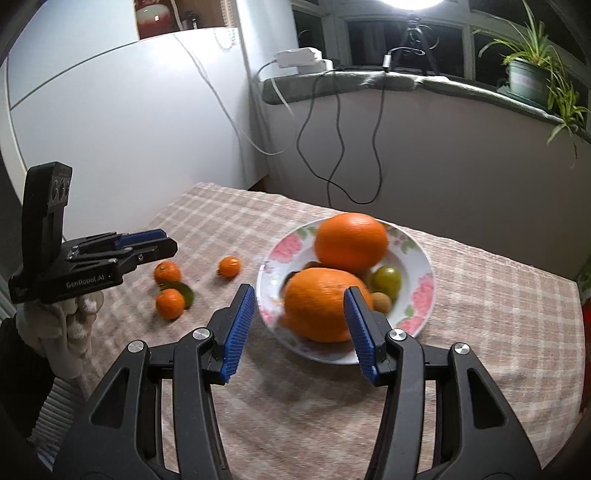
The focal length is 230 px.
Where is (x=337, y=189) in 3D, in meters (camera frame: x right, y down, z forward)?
(0.117, -0.124, 0.641)

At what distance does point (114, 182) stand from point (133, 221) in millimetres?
99

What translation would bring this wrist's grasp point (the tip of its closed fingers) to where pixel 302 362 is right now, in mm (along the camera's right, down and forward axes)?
(4, 81, 54)

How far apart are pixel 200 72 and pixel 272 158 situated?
364mm

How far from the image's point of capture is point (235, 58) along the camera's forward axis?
492 mm

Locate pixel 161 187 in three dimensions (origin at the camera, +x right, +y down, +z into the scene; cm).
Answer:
(-31.3, -10.5, 45.4)

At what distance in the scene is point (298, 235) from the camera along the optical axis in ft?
0.889

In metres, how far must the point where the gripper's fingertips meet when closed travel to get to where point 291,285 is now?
0.045

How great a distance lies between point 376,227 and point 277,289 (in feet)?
0.379

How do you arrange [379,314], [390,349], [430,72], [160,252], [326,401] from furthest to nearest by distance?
[430,72], [160,252], [326,401], [379,314], [390,349]

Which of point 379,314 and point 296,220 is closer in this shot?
point 379,314

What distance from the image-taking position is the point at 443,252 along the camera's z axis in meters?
0.250

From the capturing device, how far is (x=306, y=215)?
349mm

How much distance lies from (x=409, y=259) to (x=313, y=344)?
135 millimetres

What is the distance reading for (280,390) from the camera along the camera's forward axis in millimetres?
163

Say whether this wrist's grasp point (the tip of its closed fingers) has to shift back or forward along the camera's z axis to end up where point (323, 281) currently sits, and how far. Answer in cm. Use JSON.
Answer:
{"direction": "forward", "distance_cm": 3.2}

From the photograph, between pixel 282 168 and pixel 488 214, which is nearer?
pixel 488 214

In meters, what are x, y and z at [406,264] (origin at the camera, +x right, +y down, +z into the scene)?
(0.116, 0.033, 0.222)

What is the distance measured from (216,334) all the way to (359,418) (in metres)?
0.148

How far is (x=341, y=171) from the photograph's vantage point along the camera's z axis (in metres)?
0.598

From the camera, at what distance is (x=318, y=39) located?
878mm

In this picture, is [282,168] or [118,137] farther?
[282,168]

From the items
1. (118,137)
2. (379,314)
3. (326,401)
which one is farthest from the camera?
(118,137)

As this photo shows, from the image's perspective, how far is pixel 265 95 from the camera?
1.831 feet

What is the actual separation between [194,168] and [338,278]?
1.633 feet

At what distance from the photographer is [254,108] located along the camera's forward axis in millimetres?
620

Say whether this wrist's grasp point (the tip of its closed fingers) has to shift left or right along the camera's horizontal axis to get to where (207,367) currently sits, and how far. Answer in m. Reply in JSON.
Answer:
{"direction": "left", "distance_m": 0.032}
